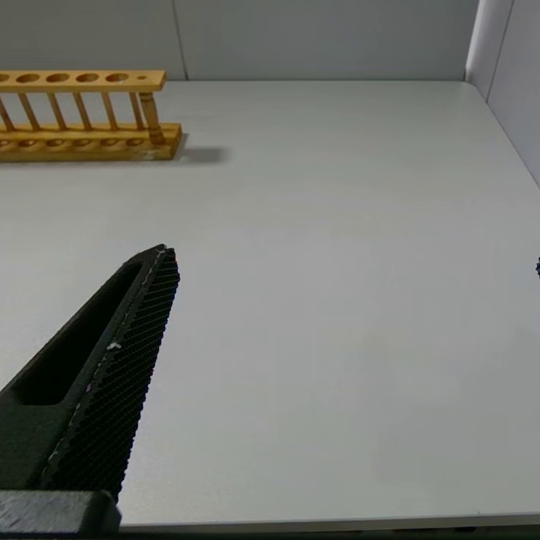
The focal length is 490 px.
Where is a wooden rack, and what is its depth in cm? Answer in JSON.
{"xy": [62, 139], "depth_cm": 53.9}
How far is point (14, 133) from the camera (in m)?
0.54
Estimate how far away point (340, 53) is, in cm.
73.5
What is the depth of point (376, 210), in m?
0.50
